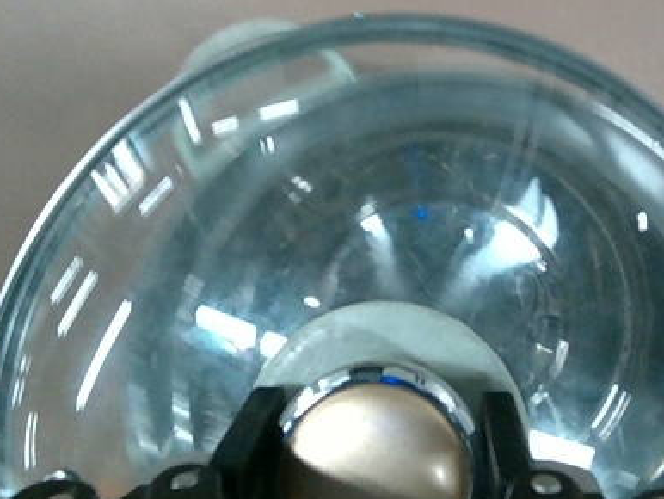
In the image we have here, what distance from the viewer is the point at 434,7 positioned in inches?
13.51

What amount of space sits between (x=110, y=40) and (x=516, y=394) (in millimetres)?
305

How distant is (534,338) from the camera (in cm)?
26.8

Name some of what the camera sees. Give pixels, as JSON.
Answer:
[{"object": "glass lid", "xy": [590, 276]}]

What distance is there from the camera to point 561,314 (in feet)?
0.870

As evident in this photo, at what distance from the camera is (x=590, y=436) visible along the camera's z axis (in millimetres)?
261

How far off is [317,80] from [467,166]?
0.062 m

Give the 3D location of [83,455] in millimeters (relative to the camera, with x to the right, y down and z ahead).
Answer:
(-81, 67, 238)

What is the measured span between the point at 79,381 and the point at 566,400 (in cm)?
18.0

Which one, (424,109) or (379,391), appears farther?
(424,109)

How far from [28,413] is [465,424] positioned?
0.146 m

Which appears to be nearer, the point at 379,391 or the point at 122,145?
the point at 379,391

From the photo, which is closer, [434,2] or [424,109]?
[424,109]

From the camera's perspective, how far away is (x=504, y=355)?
26.6 centimetres

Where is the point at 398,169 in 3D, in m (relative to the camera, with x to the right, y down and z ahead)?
(0.024, -0.029, 0.241)

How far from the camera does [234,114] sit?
229 mm

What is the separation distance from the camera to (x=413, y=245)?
246 mm

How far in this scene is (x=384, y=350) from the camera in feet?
0.563
